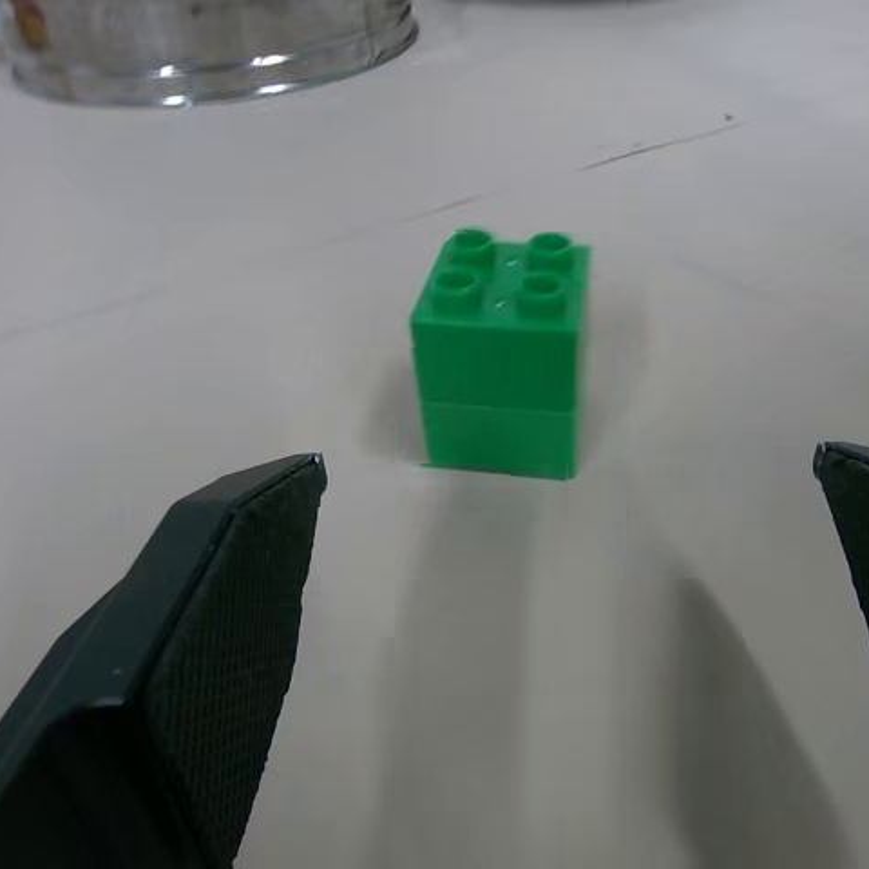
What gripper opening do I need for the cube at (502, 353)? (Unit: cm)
About 3.1 cm.
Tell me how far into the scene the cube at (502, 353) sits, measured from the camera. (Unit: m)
About 0.132 m.
